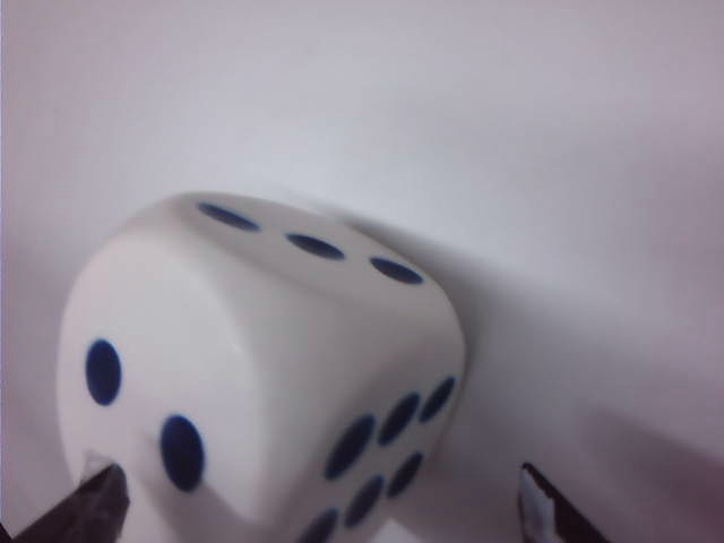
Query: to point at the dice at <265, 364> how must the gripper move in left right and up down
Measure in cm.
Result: Translate 1.2 cm left and 1.2 cm up.
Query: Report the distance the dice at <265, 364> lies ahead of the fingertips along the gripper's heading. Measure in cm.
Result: Something like 1.5 cm.
